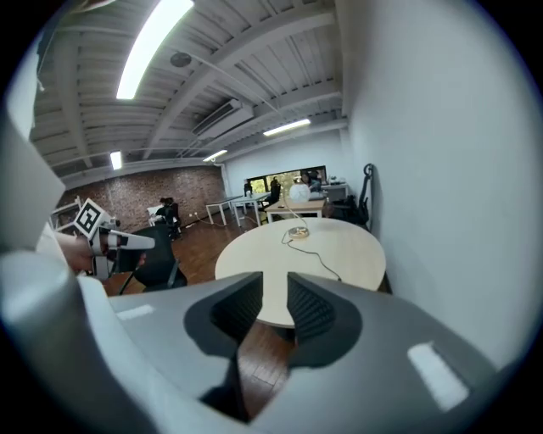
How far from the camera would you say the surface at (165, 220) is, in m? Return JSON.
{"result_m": 3.33}
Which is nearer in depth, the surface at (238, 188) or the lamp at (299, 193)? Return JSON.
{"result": "lamp at (299, 193)"}
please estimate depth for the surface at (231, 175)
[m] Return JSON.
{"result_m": 5.79}
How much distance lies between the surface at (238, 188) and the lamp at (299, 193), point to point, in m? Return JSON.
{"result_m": 5.48}
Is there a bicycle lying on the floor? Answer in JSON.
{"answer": "no"}
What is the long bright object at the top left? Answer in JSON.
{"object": "ceiling light"}
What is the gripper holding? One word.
Nothing
